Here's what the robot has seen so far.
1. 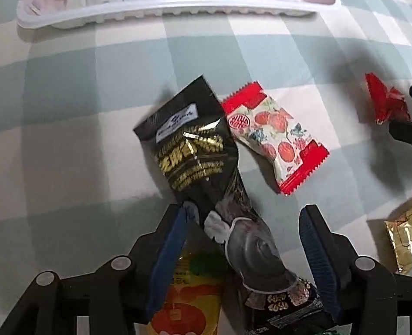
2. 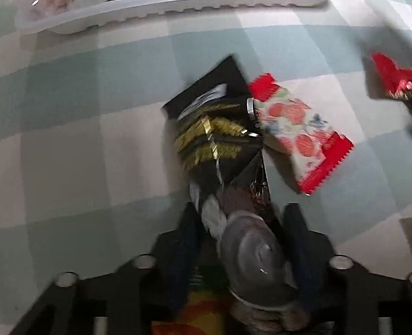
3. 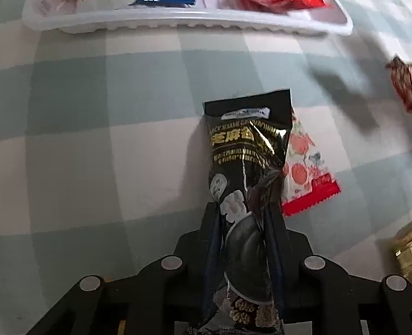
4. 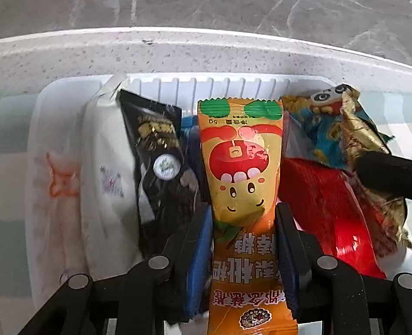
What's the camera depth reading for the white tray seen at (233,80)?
The picture puts the white tray seen at (233,80) at a depth of 214 millimetres.
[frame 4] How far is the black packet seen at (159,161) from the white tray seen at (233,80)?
The actual distance between the black packet seen at (159,161) and the white tray seen at (233,80) is close to 104 millimetres.
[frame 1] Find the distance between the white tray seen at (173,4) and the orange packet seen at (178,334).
A straight line from the white tray seen at (173,4) to the orange packet seen at (178,334) would be 191 millimetres long.
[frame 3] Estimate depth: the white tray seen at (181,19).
The picture puts the white tray seen at (181,19) at a depth of 153 millimetres.
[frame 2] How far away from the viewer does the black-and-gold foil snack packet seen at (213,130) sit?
Along the camera's viewing axis, the black-and-gold foil snack packet seen at (213,130) is 119 millimetres out.
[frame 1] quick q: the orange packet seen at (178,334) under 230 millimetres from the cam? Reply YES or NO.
YES.
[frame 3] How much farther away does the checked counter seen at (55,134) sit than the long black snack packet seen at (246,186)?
The range offset of the checked counter seen at (55,134) beyond the long black snack packet seen at (246,186) is 20 millimetres.
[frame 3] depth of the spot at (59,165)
The distance between the camera and the spot at (59,165) comes out to 131 millimetres.
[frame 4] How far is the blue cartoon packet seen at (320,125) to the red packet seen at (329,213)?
Measured point to point, the blue cartoon packet seen at (320,125) and the red packet seen at (329,213) are 78 millimetres apart.
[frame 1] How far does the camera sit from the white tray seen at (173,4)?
Relative to the camera, the white tray seen at (173,4) sits at a depth of 153 millimetres.
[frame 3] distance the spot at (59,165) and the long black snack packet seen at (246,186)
A string stretched from the spot at (59,165) to the long black snack packet seen at (246,186) would measure 100 millimetres.
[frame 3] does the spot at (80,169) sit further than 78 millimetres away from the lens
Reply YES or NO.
YES.
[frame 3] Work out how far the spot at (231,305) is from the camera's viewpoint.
The depth of the spot at (231,305) is 93 millimetres.
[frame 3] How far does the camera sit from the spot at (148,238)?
The camera depth at the spot at (148,238) is 133 millimetres.
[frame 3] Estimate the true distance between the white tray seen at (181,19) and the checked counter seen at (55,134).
In the real scene, the white tray seen at (181,19) and the checked counter seen at (55,134) are separated by 105 millimetres, point to point.
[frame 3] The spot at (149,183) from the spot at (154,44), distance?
From the spot at (149,183) to the spot at (154,44) it is 98 millimetres.
